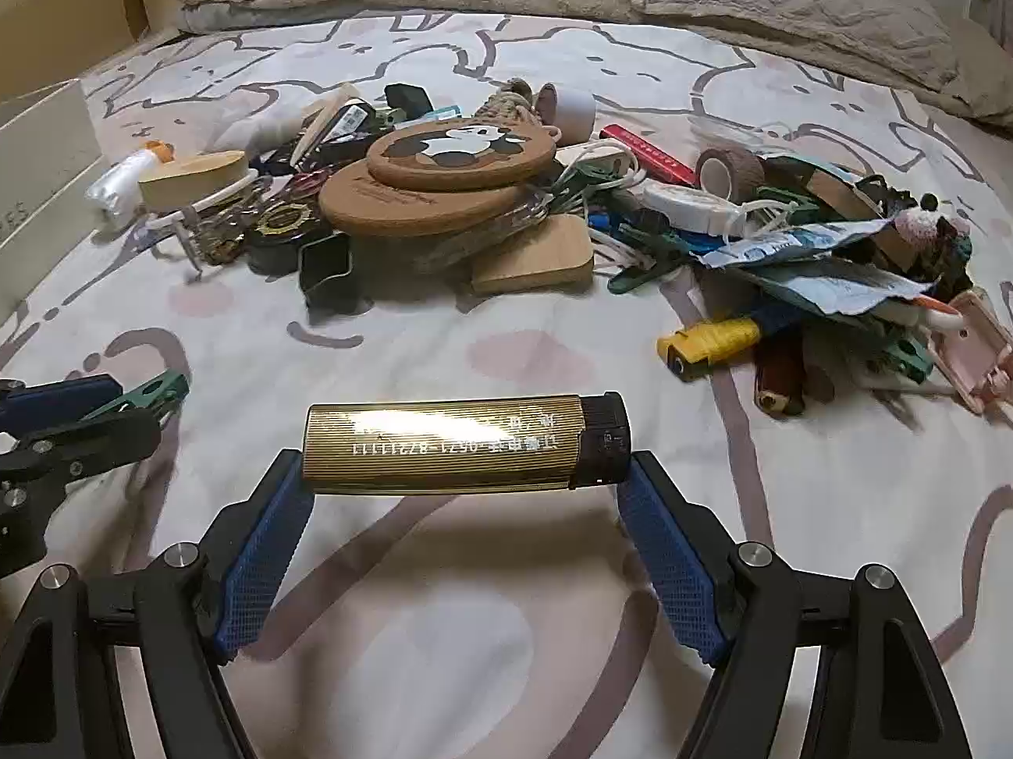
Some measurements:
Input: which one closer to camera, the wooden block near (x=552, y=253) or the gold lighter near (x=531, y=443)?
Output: The gold lighter.
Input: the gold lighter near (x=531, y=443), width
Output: ~2.1 cm.
